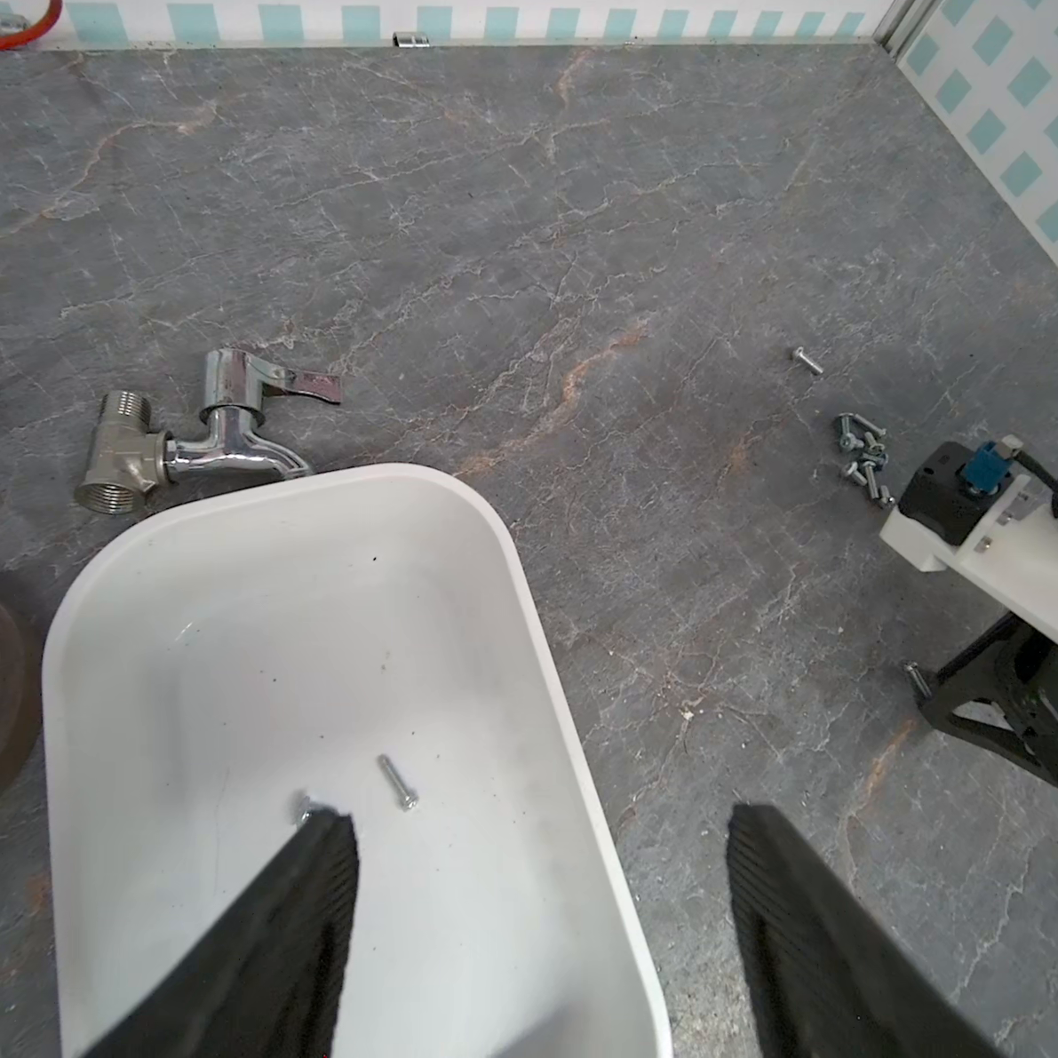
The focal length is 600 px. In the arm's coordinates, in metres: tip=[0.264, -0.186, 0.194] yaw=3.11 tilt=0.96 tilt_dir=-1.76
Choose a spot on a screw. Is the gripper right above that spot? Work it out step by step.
Screw: at (404, 793)
Spot straight below the gripper: (442, 838)
Offset right in the picture ≈ -0.016 m
Offset up in the picture ≈ 0.015 m
Picture right, in the arm's axes = (cos(yaw), sin(yaw)) = (cos(3.11), sin(3.11)) = (-1.000, 0.032)
Picture up, in the arm's axes = (-sin(yaw), cos(yaw)) = (-0.032, -1.000)
Move = offset right * picture right + offset up * picture up = -0.016 * (-1.000, 0.032) + 0.015 * (-0.032, -1.000) = (0.016, -0.016) m
Target = tip + move = (0.264, -0.186) + (0.016, -0.016) = (0.280, -0.202) m
Length of the move = sqrt(0.016^2 + (-0.016)^2) = 0.023 m
Lined up (within 0.02 m)? 0.023 >= 0.02, so no
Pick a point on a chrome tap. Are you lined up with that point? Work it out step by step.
Chrome tap: at (138, 460)
Spot straight below the gripper: (442, 838)
Offset right in the picture ≈ -0.147 m
Offset up in the picture ≈ 0.140 m
Picture right, in the arm's axes = (cos(yaw), sin(yaw)) = (cos(3.11), sin(3.11)) = (-1.000, 0.032)
Picture up, in the arm's axes = (-sin(yaw), cos(yaw)) = (-0.032, -1.000)
Move = offset right * picture right + offset up * picture up = -0.147 * (-1.000, 0.032) + 0.140 * (-0.032, -1.000) = (0.143, -0.145) m
Target = tip + move = (0.264, -0.186) + (0.143, -0.145) = (0.407, -0.331) m
Length of the move = sqrt(0.143^2 + (-0.145)^2) = 0.204 m
Lined up (within 0.02 m)? 0.204 >= 0.02, so no
